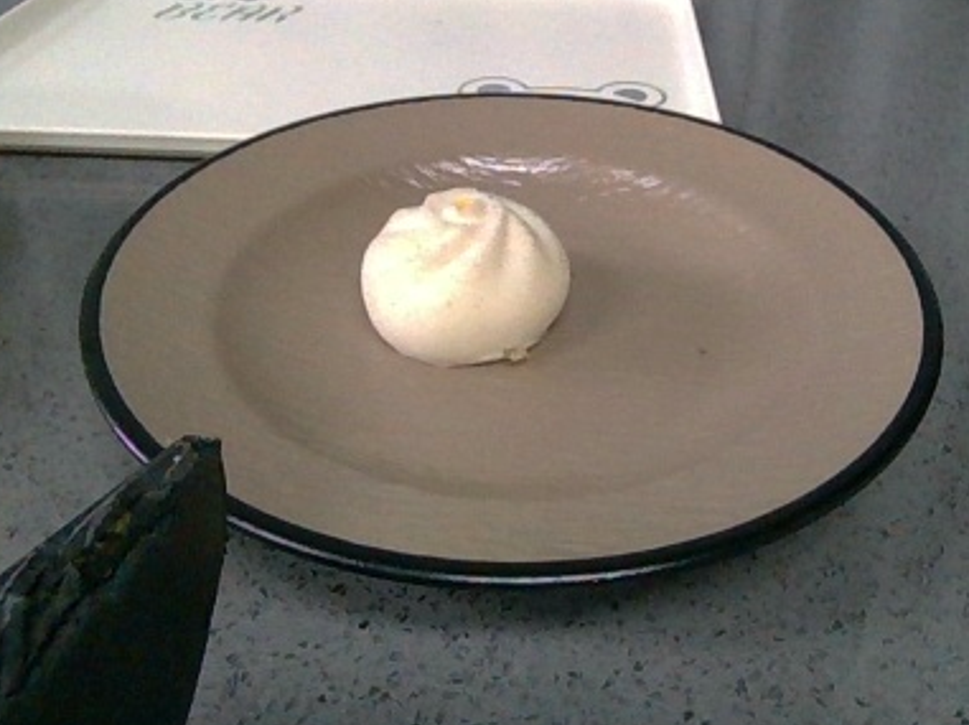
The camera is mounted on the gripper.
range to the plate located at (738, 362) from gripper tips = 18.2 centimeters
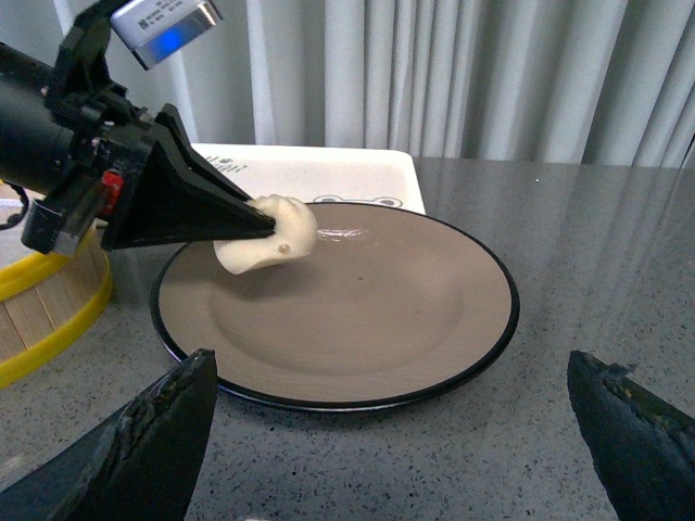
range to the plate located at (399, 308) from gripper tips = 19.3 centimeters
